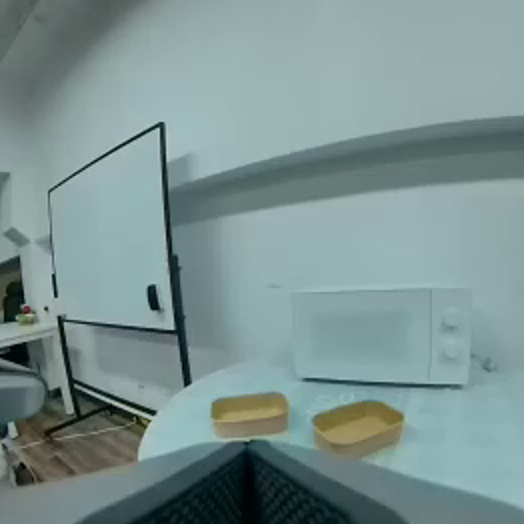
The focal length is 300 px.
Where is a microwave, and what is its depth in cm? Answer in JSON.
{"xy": [389, 337], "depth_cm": 71.1}
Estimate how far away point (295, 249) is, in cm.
122.2
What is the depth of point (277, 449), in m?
0.099
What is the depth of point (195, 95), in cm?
121.2
